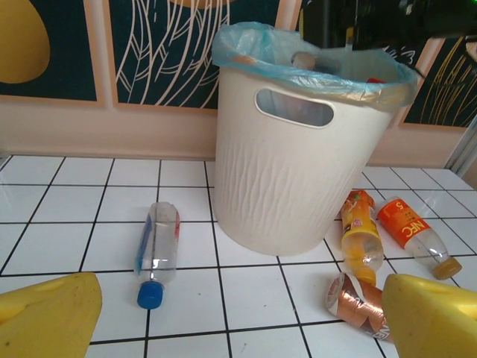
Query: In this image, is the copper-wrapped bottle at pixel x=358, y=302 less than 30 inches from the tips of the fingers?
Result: yes
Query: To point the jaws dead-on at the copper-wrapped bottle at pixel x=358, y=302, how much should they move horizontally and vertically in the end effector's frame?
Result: right by 6.0 inches, down by 9.2 inches
